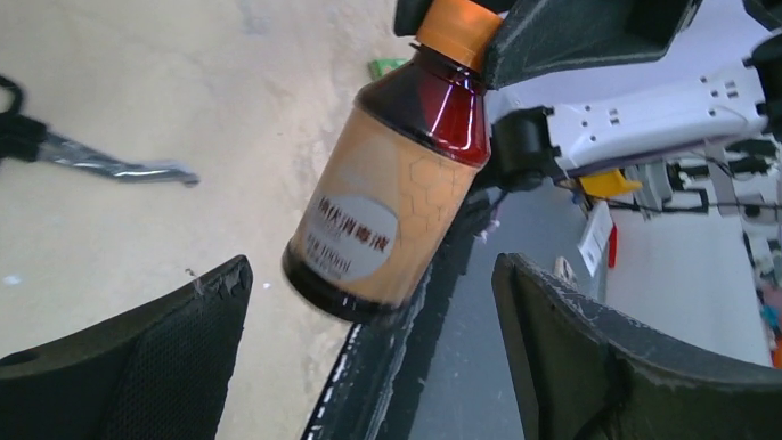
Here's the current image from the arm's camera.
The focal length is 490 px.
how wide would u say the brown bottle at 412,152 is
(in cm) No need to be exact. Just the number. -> 4
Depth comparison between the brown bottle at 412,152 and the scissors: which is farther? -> scissors
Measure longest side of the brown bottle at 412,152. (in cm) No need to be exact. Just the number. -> 10
